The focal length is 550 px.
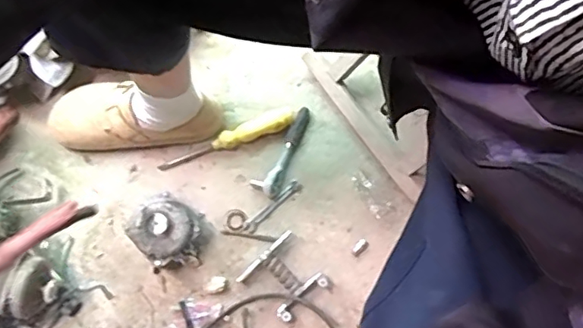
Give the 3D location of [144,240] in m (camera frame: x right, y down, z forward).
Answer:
(-0.191, 0.099, 0.718)

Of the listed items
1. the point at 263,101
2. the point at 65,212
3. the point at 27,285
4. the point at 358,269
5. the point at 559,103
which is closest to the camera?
the point at 559,103

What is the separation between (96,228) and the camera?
780 mm

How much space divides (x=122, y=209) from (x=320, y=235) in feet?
0.937

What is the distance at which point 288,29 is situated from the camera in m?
0.523

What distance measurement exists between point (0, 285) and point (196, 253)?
0.797 feet

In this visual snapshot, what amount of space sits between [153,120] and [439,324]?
21.10 inches

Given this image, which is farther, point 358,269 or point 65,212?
point 358,269

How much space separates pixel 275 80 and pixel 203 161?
0.551 ft

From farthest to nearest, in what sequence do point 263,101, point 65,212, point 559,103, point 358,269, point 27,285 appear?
point 263,101, point 358,269, point 27,285, point 65,212, point 559,103

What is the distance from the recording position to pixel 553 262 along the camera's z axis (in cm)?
19.9

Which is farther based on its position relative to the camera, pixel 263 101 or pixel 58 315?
pixel 263 101

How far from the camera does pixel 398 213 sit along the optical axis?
0.794 metres

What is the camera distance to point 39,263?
0.710 m

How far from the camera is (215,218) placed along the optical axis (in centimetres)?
79.3

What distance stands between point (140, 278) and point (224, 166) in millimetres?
196

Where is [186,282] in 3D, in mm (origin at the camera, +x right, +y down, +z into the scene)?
(-147, 166, 773)

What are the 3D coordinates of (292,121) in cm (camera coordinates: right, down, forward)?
(0.2, -6.2, 82.0)

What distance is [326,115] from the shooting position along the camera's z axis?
842 mm

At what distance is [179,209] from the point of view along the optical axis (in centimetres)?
73.9

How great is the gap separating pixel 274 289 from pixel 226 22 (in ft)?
1.281

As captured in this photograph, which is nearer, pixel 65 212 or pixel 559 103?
pixel 559 103

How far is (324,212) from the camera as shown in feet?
2.602
